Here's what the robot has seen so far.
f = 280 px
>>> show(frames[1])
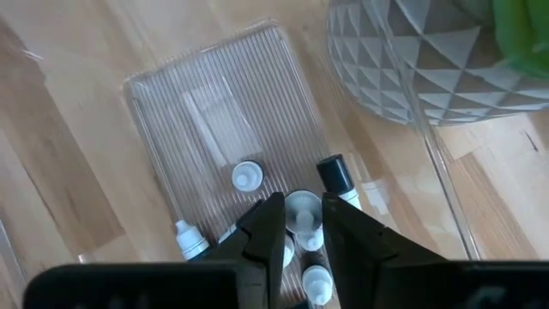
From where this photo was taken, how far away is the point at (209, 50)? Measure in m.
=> 0.198 meters.
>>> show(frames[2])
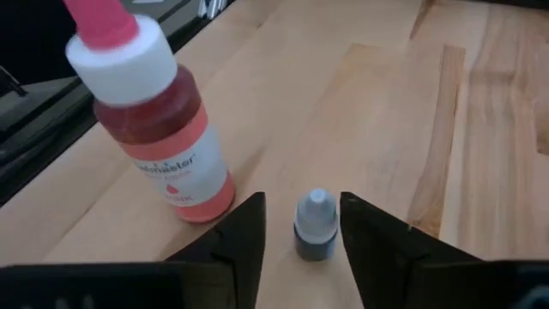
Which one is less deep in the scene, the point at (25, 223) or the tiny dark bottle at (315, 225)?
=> The tiny dark bottle at (315, 225).
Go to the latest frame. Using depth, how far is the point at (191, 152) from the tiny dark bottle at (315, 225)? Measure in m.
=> 0.053 meters.
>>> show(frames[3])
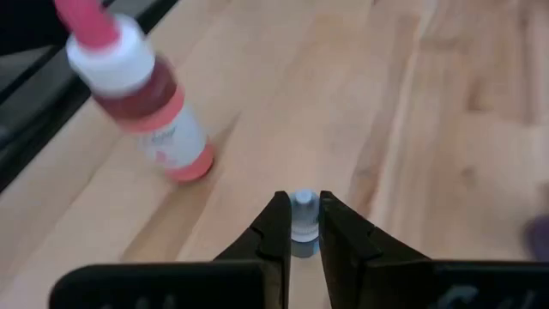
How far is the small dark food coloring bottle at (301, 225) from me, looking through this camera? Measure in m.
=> 0.105 meters.
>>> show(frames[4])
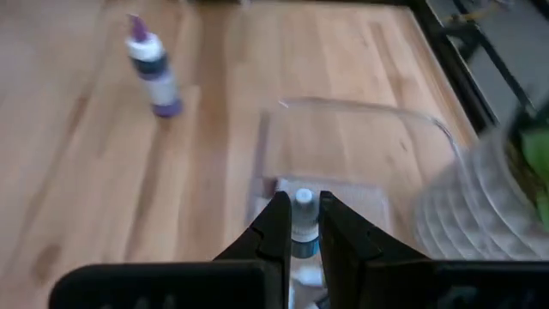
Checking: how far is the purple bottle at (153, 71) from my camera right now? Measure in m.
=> 0.279 meters.
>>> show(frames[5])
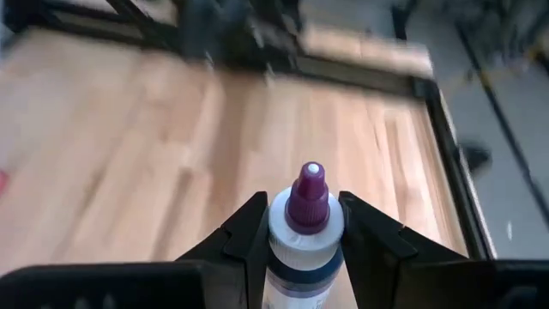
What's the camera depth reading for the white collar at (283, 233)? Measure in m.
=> 0.091 meters.
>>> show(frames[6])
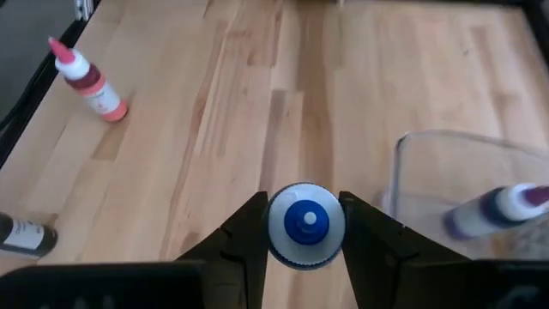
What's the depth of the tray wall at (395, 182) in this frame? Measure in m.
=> 0.333 meters.
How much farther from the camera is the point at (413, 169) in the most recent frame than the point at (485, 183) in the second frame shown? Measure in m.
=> 0.192 meters.
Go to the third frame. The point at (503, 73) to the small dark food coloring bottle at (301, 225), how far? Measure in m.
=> 0.207 meters.
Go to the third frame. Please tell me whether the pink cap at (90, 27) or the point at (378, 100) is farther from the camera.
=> The point at (378, 100).
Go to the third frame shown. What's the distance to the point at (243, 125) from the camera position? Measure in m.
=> 0.196 meters.
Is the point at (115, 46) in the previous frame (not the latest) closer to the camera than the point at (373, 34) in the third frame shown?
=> No.
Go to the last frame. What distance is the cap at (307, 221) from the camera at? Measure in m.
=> 0.088 meters.
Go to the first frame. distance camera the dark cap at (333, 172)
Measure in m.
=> 0.180 meters.
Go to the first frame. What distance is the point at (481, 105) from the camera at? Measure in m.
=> 0.108 meters.
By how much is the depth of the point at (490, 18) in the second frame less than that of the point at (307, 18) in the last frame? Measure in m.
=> 0.213 meters.
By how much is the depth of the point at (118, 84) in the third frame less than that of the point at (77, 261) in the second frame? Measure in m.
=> 0.032 meters.
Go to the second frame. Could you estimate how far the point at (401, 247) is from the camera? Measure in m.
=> 0.063 meters.
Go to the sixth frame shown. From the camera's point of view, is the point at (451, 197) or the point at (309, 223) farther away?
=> The point at (451, 197).
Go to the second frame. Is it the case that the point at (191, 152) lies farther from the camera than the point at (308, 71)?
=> No.
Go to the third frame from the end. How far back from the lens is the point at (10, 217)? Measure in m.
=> 0.257 meters.
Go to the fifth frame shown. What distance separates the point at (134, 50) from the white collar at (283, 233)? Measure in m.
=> 0.512 meters.
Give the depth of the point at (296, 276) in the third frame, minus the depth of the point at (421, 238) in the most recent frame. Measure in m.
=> 0.078 meters.
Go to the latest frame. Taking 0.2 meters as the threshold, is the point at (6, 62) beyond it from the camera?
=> Yes.
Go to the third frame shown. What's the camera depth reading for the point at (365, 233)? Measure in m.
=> 0.071 meters.
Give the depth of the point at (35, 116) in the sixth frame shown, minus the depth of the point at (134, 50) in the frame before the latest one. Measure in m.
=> -0.116 meters.
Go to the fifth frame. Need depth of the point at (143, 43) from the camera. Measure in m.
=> 0.482 meters.
